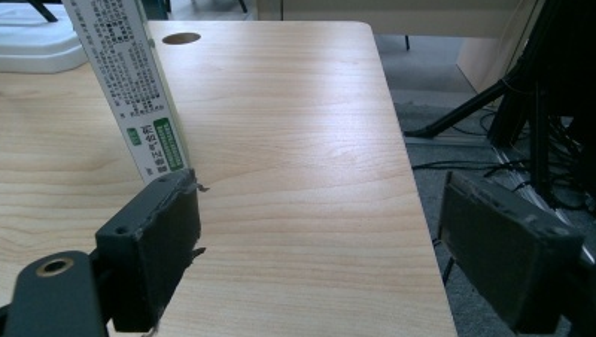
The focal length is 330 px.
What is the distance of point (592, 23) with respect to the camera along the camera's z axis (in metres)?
0.838

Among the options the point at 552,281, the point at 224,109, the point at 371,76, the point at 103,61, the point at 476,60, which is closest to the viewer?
the point at 552,281

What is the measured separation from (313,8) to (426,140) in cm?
68.5

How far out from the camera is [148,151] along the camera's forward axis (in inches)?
7.14

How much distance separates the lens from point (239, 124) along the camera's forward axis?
25.3cm

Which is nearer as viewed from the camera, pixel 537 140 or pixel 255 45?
pixel 255 45

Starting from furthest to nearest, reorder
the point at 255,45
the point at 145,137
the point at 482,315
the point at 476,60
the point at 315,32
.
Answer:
the point at 476,60, the point at 482,315, the point at 315,32, the point at 255,45, the point at 145,137

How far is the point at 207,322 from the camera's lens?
5.21 inches

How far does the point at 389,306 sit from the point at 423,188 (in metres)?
1.053

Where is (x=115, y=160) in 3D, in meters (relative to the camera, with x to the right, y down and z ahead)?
(-0.125, -0.006, 0.219)

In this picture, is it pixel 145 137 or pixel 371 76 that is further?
pixel 371 76

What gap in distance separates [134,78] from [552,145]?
1288 mm

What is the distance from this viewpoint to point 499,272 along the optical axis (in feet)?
0.233

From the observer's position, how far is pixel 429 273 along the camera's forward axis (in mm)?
150

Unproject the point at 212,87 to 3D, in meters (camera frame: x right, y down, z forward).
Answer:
(-0.081, -0.077, 0.306)

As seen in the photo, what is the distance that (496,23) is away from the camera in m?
1.169

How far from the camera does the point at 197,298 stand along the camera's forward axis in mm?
140

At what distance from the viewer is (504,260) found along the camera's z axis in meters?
0.070

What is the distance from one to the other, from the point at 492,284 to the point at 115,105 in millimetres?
171

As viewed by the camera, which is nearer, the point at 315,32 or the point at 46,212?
the point at 46,212

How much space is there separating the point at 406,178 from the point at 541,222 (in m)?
0.139

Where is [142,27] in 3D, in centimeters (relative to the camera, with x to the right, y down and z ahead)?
(-7.1, -6.4, 14.6)

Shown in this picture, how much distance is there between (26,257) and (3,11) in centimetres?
46.6
